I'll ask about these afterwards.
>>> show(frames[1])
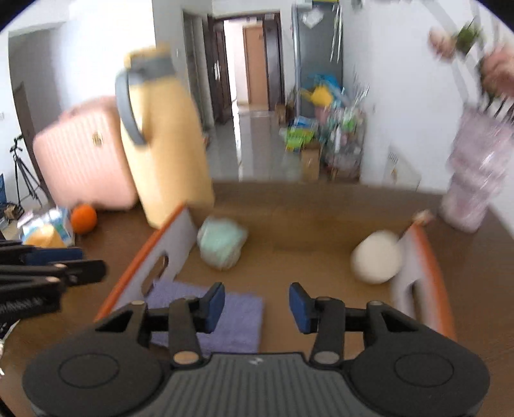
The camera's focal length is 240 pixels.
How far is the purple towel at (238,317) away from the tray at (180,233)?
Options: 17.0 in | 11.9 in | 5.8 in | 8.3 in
5.8 in
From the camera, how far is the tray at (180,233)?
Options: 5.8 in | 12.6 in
12.6 in
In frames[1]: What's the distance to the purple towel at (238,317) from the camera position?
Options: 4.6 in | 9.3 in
9.3 in
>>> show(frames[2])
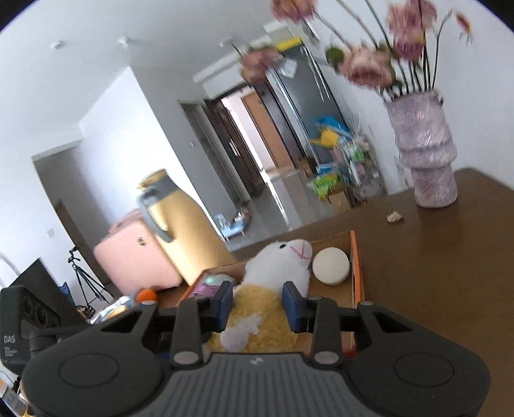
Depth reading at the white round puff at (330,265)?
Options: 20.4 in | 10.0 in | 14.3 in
14.3 in
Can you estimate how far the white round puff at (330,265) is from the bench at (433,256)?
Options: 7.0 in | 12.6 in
7.0 in
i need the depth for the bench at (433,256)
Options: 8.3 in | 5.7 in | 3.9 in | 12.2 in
12.2 in
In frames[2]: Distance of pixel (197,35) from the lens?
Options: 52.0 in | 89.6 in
89.6 in
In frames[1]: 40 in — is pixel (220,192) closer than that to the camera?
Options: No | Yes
Yes
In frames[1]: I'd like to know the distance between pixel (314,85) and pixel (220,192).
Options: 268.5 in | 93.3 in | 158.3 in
93.3 in
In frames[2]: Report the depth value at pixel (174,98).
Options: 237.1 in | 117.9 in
117.9 in
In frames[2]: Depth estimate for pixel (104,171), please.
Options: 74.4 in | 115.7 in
115.7 in
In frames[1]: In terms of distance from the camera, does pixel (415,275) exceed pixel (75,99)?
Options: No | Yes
No
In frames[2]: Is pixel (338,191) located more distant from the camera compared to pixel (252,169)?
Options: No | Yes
No
